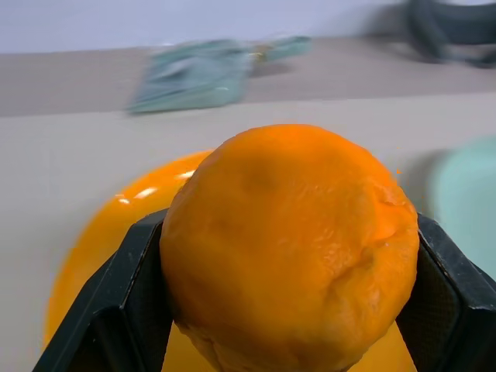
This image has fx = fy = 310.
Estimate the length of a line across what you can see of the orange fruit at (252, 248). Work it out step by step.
Actual size ~ 5.7 cm
Edges: (160, 248), (418, 248)
Size in pixels = 418 - 160 = 258 px
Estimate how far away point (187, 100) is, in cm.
30.3
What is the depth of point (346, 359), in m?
0.06
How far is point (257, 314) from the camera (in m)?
0.06
